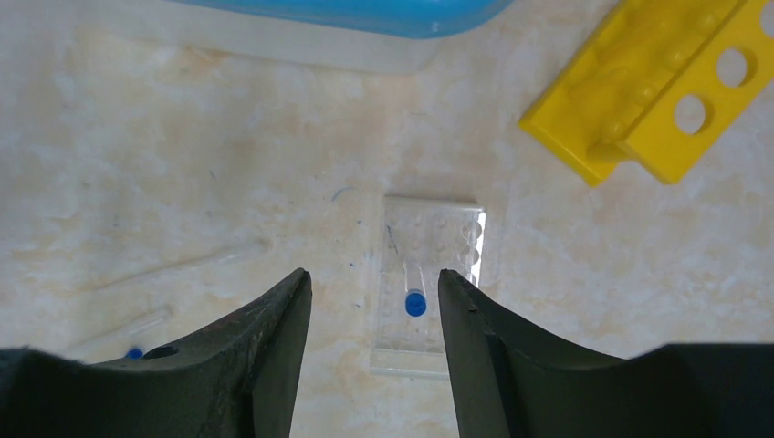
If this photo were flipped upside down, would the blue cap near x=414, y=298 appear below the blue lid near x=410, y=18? No
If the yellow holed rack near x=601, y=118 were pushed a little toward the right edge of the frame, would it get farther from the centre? Yes
